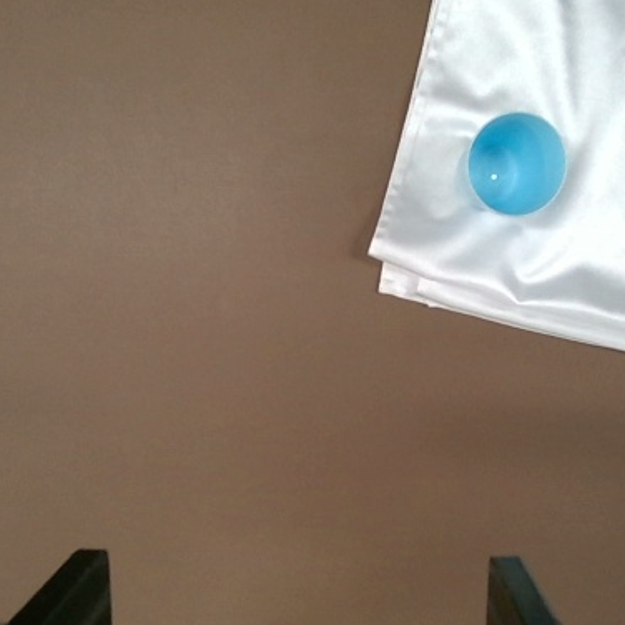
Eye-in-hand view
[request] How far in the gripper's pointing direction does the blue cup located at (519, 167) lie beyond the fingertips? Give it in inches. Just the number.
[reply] 13.6
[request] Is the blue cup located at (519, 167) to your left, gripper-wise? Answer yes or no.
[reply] No
